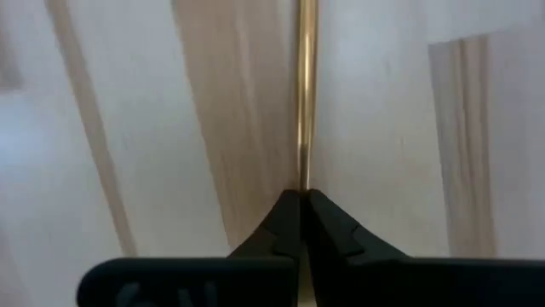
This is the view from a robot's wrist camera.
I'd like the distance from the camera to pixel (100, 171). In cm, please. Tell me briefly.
Maybe 9.5 cm.
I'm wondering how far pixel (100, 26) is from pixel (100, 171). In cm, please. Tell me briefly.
~4.8 cm
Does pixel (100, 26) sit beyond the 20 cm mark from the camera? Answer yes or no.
no
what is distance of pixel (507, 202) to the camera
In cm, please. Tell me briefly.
Around 10.6 cm.
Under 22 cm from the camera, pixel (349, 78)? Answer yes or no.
yes
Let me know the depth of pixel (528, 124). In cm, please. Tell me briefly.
The depth is 10.1 cm.
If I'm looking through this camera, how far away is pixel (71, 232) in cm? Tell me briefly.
Roughly 9.8 cm from the viewpoint.
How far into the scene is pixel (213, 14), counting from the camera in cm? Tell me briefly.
Somewhere near 8.8 cm.
